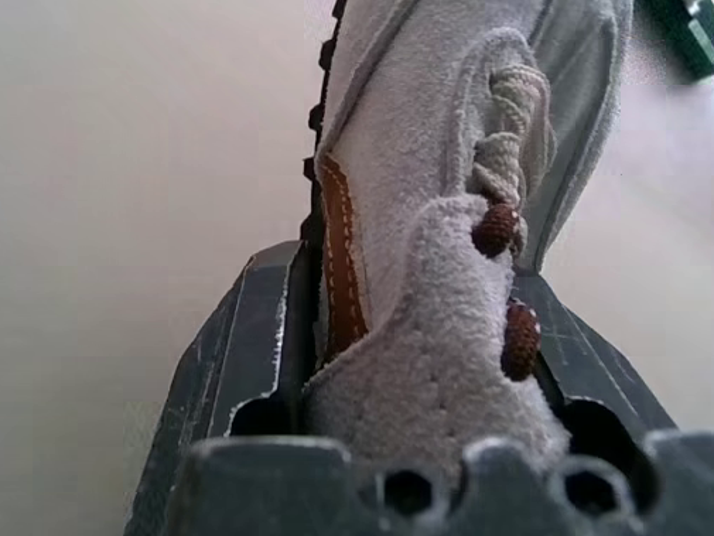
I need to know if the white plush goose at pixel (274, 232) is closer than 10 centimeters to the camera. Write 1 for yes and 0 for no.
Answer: not in this picture
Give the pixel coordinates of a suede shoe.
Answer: (463, 116)
